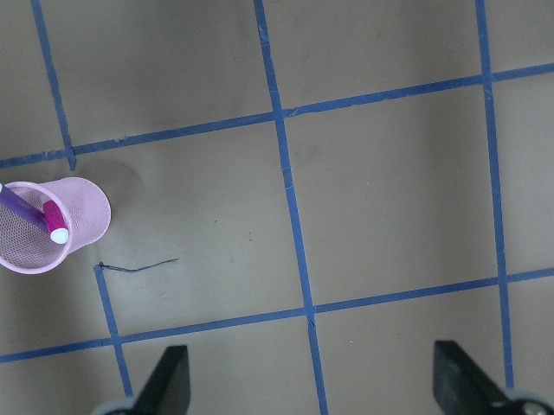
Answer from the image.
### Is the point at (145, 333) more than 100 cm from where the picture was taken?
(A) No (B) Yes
(A) No

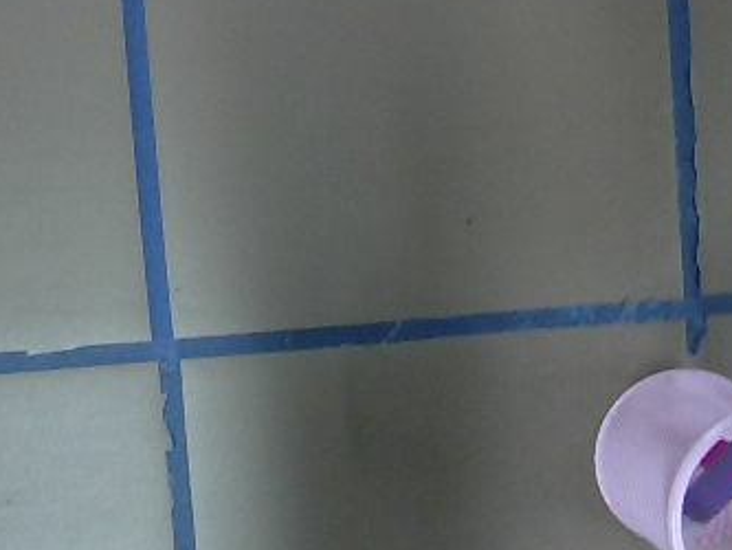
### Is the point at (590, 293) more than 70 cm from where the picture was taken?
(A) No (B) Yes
(A) No

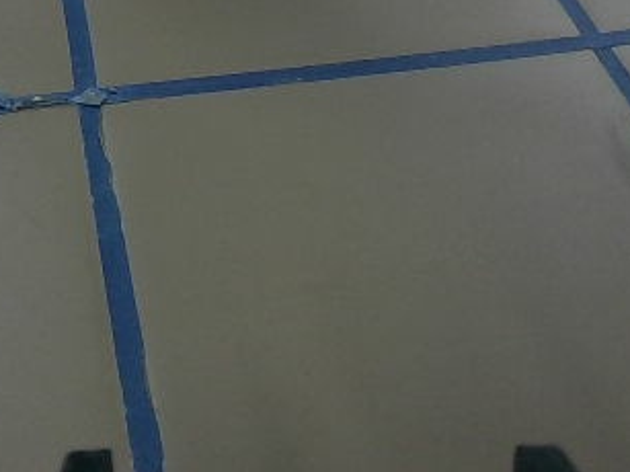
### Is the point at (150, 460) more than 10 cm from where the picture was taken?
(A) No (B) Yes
(B) Yes

